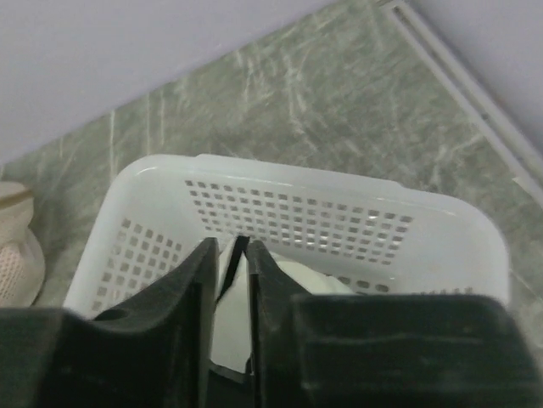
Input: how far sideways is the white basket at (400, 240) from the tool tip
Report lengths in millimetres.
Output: 117 millimetres to the right.
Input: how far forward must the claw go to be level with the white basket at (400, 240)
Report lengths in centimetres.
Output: Roughly 6.9 centimetres.
